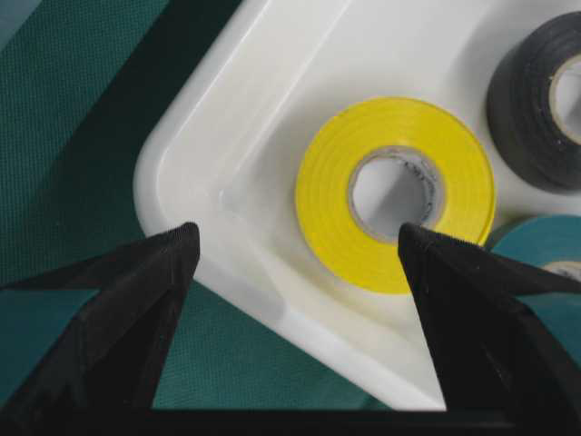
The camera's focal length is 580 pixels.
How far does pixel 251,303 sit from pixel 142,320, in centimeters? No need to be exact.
5
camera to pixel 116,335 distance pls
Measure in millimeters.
117
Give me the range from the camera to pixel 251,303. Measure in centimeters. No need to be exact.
19
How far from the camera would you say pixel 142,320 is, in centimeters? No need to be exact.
14
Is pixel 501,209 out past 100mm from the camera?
yep
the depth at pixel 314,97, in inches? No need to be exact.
9
